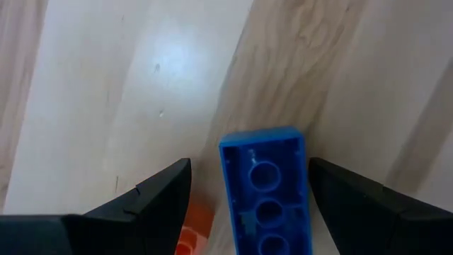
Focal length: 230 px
- Suppose the robot spins its wrist half a turn around the camera's viewing axis. Would the blue brick at (265,205) then appear right or left of the orange brick at (192,237)? Format: JSON
- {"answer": "left"}
- If the blue brick at (265,205) were nudged slightly to the right in the image, would the gap between it and the orange brick at (192,237) in the photo shrink? Format: JSON
- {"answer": "no"}
